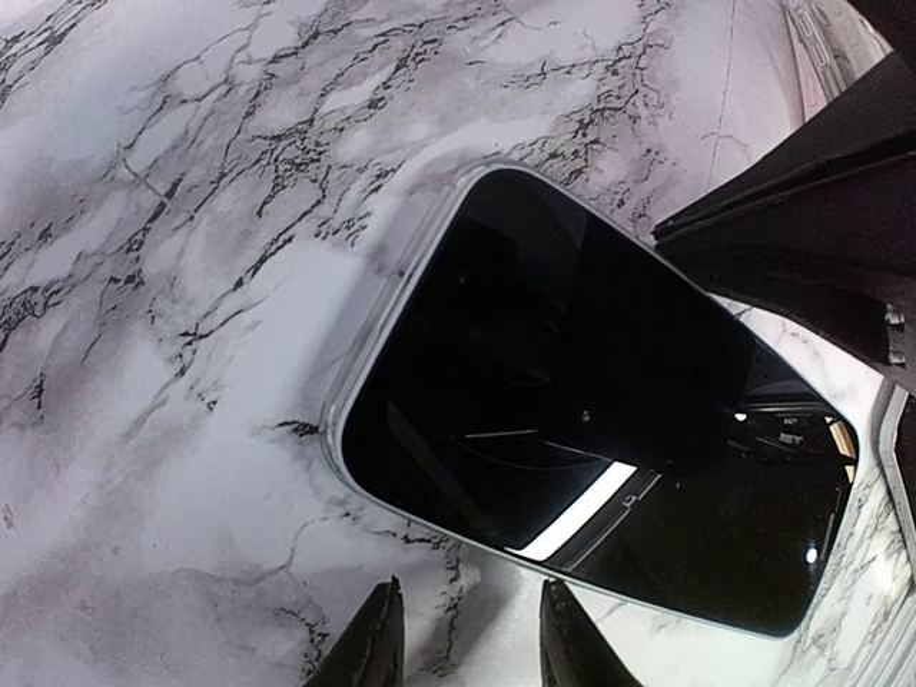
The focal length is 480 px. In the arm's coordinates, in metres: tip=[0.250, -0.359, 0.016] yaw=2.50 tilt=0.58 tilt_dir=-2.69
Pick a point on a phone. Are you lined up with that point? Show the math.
Phone: pixel (573, 417)
Where the gripper would land: (461, 591)
Gap right in the image ≈ 0.020 m
Gap up in the image ≈ 0.040 m
Image right, in the arm's axes = (cos(yaw), sin(yaw)) = (cos(2.50), sin(2.50)) = (-0.801, 0.598)
Image up, in the arm's axes = (-sin(yaw), cos(yaw)) = (-0.598, -0.801)
Move = gap right * image right + gap up * image up = 0.020 * (-0.801, 0.598) + 0.040 * (-0.598, -0.801) = (-0.040, -0.020) m
New position = tip + move = (0.250, -0.359) + (-0.040, -0.020) = (0.210, -0.379) m
Length of the move = sqrt((-0.040)^2 + (-0.020)^2) = 0.045 m
Lined up (within 0.02 m)? 0.045 >= 0.02, so no
